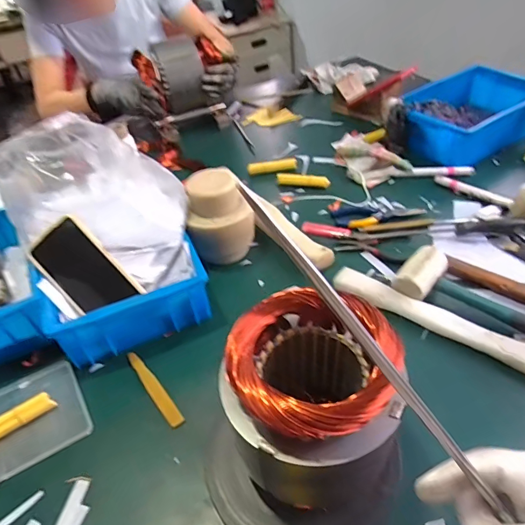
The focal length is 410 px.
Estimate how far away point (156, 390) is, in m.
0.50
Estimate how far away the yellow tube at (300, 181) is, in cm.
80.2
